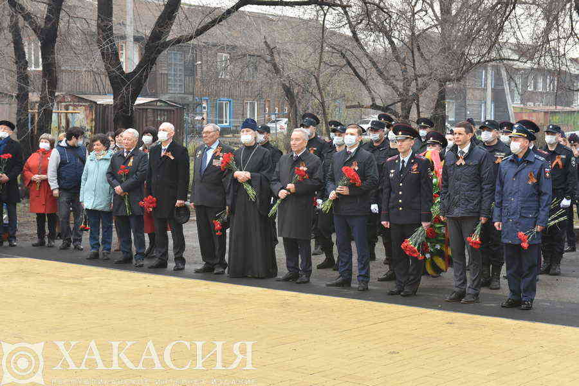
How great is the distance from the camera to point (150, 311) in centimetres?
912

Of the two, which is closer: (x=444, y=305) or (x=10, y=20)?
(x=444, y=305)

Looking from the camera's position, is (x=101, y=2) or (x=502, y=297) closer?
(x=502, y=297)

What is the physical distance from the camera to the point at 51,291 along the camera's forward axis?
10.4m

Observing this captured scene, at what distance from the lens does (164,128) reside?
12.3m

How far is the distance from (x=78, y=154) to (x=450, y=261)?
21.9 ft

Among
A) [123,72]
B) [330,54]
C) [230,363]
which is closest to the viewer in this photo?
[230,363]

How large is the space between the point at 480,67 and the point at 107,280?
1200 centimetres

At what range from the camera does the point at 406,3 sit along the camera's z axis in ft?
64.1

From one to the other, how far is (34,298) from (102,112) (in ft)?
64.0

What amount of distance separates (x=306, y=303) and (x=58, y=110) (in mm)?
19683

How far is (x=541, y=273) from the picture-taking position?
12109 mm

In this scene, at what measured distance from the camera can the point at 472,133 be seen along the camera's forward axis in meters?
9.97

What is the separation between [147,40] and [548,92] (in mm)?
8971

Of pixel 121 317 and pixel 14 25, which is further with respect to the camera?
pixel 14 25

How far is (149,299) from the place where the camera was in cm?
990

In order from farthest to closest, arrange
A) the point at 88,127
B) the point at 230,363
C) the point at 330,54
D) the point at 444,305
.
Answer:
the point at 88,127 → the point at 330,54 → the point at 444,305 → the point at 230,363

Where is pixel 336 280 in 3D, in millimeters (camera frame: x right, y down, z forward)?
(617, 1137, 10938)

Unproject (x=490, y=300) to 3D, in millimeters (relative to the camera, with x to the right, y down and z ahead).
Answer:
(2389, 1280, 9961)

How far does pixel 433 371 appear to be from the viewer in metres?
6.64

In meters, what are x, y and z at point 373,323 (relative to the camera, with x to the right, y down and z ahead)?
(0.86, 1.33, 8.56)

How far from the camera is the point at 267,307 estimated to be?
9391 mm

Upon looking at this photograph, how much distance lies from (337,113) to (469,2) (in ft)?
44.2
